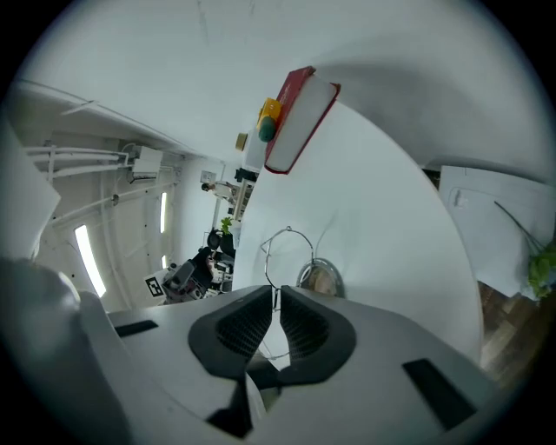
Prompt: How much greater is the camera distance to point x=205, y=200 than to point x=243, y=328? No need to be exact.
Response: 429 cm

Prompt: Point x=303, y=309 vs point x=191, y=245, which is nearer the lens?
Response: point x=303, y=309

Prompt: How far do you reckon point x=303, y=309 is from point x=239, y=131? No need to be exact.
Response: 147 cm

Prompt: From this vantage point, how far off is point x=239, y=131? No need to be exact.
Response: 113 cm

Prompt: How much distance separates the camera from point x=321, y=221? No need to be exact.
Response: 19 cm

Prompt: how far is point x=243, y=328 from point x=321, y=221 in real life
No need to be exact.
Response: 17 cm

Prompt: Range to point x=193, y=192? No need to be exact.
Response: 424 cm

